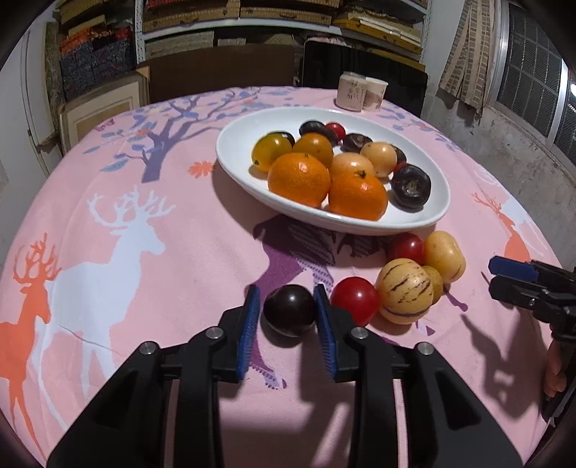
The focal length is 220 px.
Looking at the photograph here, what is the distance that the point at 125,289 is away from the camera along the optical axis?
0.123 metres

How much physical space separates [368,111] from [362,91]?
7.1cm

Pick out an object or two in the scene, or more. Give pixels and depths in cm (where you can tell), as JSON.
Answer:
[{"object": "dark plum", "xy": [288, 310], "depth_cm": 10.3}, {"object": "glossy white glazed plate", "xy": [237, 158]}, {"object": "matt printed cloth", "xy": [179, 230], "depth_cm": 16.5}]

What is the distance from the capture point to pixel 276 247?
0.533 ft

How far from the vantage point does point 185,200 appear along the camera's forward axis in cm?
18.7

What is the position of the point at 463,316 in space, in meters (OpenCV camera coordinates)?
(0.146, 0.065, 0.128)

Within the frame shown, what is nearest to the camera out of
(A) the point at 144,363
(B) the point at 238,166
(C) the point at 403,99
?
(A) the point at 144,363

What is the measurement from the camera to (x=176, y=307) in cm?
12.3

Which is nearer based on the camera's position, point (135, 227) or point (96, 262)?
point (96, 262)

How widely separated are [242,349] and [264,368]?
4.5cm

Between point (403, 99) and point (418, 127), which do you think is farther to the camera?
point (403, 99)

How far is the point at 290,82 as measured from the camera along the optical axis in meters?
1.077

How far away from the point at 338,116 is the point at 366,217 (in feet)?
0.758

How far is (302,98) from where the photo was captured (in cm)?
45.0

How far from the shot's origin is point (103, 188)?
19.0cm

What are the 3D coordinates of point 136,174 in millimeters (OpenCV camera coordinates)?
(-175, -75, 213)

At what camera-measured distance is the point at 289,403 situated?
0.093 m

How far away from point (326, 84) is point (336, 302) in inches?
57.32
